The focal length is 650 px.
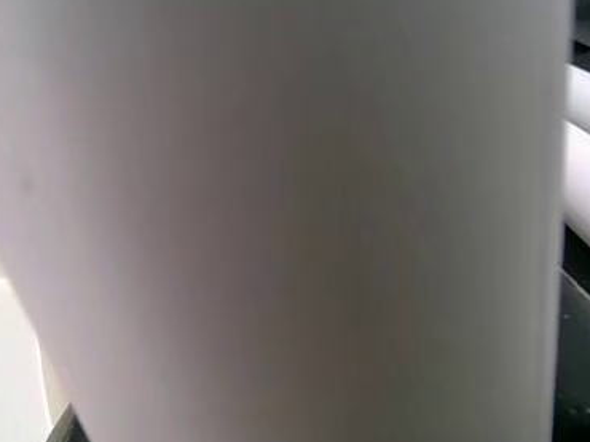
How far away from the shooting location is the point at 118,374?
57 mm

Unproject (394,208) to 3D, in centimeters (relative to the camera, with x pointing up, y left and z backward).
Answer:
(0.1, -0.7, -4.9)

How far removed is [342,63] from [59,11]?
19 mm

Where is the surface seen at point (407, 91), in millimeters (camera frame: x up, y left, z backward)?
(9, -8, -45)

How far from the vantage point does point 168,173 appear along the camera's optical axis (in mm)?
46

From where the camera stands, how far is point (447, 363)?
5.7 centimetres

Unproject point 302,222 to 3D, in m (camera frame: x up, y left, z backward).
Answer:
(0.000, 0.000, -0.048)

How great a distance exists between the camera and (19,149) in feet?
0.156

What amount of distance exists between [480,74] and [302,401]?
0.031 metres

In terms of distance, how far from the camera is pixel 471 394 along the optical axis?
0.195ft

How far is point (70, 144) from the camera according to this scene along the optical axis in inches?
1.80

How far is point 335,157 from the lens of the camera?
0.046 m

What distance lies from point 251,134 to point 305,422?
2.7 cm

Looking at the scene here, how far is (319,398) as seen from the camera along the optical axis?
5.6cm

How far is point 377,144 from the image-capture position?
0.152ft
